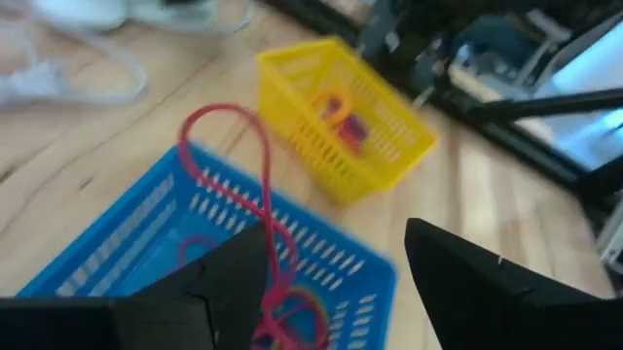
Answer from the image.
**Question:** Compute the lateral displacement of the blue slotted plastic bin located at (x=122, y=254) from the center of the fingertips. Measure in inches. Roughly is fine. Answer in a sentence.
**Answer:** The TCP must translate sideways to align with the blue slotted plastic bin located at (x=122, y=254), by 4 inches left.

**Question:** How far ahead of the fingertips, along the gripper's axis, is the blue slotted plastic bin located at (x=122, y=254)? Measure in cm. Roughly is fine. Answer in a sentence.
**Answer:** The along-axis distance from the fingertips to the blue slotted plastic bin located at (x=122, y=254) works out to 5 centimetres.

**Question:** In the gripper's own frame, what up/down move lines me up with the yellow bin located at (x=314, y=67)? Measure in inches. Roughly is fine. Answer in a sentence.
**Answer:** For the arm to point straight at the yellow bin located at (x=314, y=67), its up/down shift in the tool frame is 2 inches up.

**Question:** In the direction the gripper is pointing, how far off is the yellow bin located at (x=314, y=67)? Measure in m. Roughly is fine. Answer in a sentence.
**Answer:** The gripper's remaining advance to be level with the yellow bin located at (x=314, y=67) is 0.25 metres.

